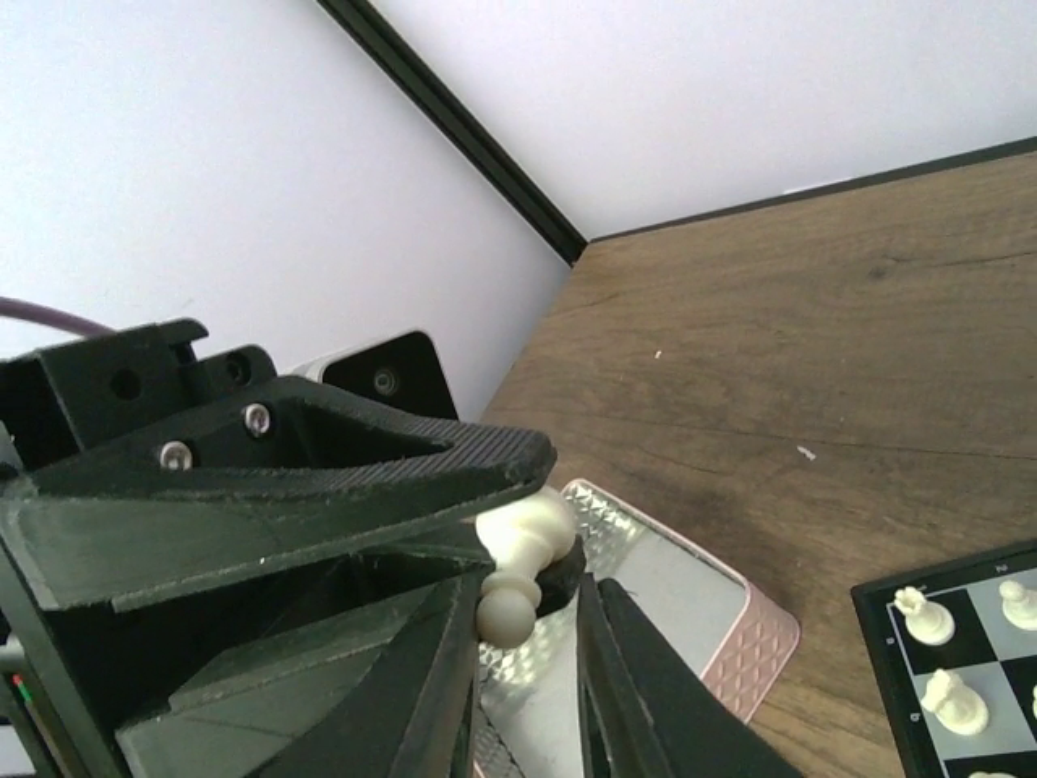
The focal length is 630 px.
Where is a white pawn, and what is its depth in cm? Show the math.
Location: (527, 534)
Edge pixels: (525, 498), (527, 638)
Apparent size = √((527 − 525)² + (638 − 498)²) = 140 px
True size ≈ 2.0 cm
Depth = focal length × true size / apparent size = 630 × 2.0 / 140 = 9.0 cm
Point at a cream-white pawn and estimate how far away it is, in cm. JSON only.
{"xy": [960, 709], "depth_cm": 23.5}
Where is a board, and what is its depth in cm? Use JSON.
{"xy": [989, 652], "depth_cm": 25.2}
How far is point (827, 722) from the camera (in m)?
0.291
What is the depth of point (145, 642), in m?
0.111
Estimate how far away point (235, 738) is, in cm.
10.2
